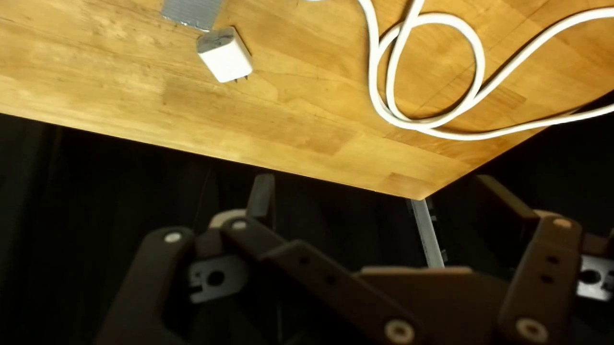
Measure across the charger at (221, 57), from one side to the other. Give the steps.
Physical span: about 4.4 cm
Edges: (206, 66), (244, 44)
Span in the image = sqrt((244 - 206)^2 + (66 - 44)^2) = 44 px
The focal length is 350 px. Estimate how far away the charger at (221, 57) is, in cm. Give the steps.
Depth = focal length * physical span / span in the image = 350 * 4.4 / 44 = 35.0 cm
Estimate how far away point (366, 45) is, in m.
0.388
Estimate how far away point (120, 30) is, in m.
0.343
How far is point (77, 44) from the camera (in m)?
0.350
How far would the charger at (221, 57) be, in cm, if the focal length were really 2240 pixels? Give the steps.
Depth = focal length * physical span / span in the image = 2240 * 4.4 / 44 = 224.0 cm
